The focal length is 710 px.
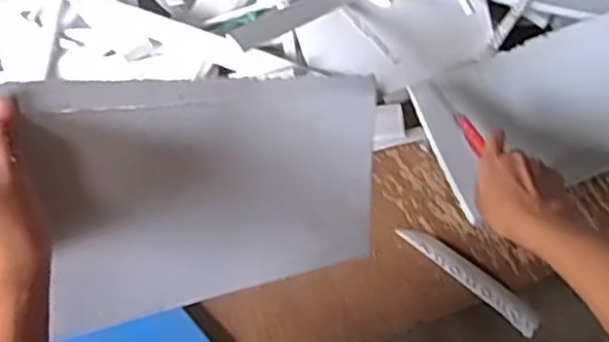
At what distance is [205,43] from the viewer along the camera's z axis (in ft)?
2.39

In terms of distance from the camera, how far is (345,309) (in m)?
0.66

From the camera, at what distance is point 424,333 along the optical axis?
28.69 inches

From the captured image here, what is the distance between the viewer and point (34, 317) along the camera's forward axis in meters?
0.37

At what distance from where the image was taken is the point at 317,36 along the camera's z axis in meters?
0.72

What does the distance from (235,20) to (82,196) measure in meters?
0.33

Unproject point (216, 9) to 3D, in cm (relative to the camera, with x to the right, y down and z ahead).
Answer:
(-8.8, -16.3, 74.0)

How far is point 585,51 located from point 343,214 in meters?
0.33

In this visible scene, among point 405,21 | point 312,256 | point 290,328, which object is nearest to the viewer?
point 312,256

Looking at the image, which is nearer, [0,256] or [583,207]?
[0,256]

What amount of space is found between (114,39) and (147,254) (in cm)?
32.7

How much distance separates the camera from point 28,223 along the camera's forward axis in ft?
1.28

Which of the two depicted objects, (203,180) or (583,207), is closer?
(203,180)

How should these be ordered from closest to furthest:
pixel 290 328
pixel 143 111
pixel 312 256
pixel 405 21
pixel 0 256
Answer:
pixel 0 256, pixel 143 111, pixel 312 256, pixel 290 328, pixel 405 21

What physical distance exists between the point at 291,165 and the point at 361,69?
219 millimetres

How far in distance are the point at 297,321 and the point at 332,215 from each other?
5.64 inches

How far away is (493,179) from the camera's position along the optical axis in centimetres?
58.5

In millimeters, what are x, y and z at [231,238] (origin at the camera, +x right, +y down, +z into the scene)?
(-53, 51, 527)

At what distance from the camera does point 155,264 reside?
49.8 cm

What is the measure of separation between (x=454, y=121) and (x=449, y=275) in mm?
147

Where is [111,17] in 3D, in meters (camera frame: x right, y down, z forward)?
(-0.196, -0.155, 0.749)

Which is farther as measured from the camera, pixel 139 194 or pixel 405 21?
pixel 405 21

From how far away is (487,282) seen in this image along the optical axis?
0.65 m
